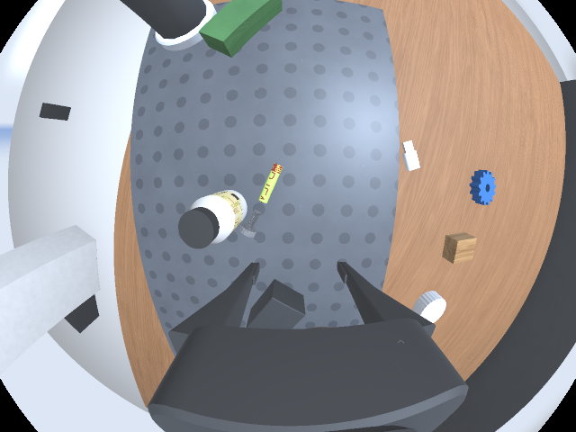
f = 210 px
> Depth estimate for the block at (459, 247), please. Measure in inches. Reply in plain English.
Along the camera's viewing axis, the block at (459, 247) is 8 inches out.
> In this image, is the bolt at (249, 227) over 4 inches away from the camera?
Yes.
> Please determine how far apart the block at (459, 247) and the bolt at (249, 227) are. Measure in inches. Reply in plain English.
A straight line from the block at (459, 247) to the bolt at (249, 227) would be 11 inches long.
